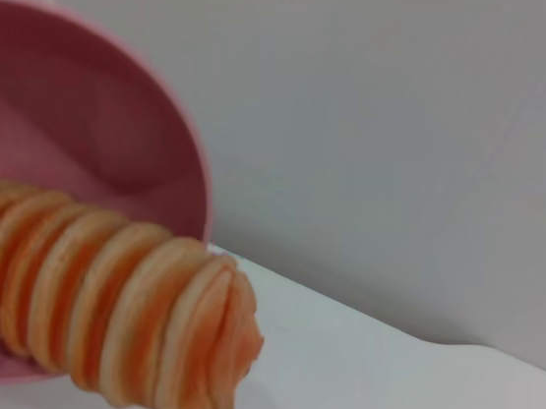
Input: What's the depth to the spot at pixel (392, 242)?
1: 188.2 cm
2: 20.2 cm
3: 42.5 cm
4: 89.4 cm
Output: 3
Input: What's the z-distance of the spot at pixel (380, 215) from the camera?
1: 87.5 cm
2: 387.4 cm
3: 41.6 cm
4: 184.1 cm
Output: 3
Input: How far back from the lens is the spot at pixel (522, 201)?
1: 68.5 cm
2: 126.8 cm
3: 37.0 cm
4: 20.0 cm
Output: 3
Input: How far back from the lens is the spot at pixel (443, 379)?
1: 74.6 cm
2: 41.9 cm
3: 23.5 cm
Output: 2
